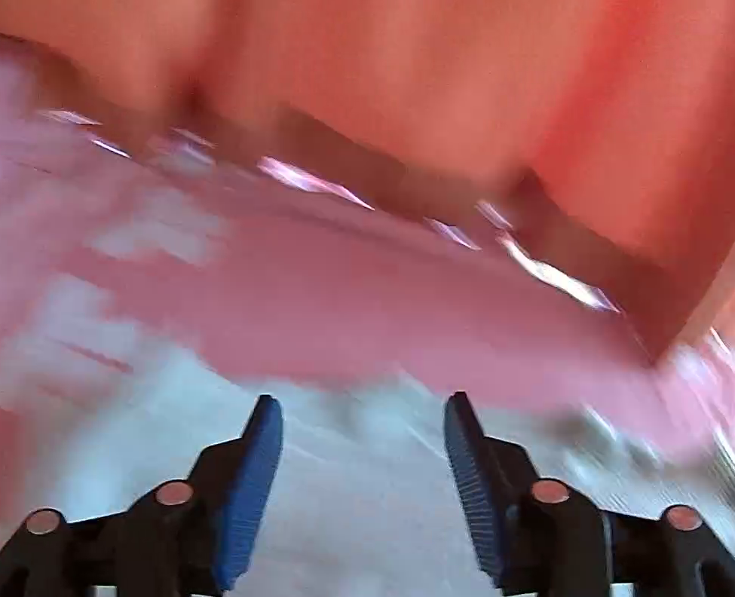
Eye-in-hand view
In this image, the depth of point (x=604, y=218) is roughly 44 centimeters.
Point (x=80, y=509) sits 18 centimeters from the camera.
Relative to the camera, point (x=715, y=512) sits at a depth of 28 centimeters.
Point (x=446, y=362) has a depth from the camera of 35 centimeters.
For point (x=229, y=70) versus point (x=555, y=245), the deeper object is point (x=555, y=245).
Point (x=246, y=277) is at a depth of 35 centimeters.
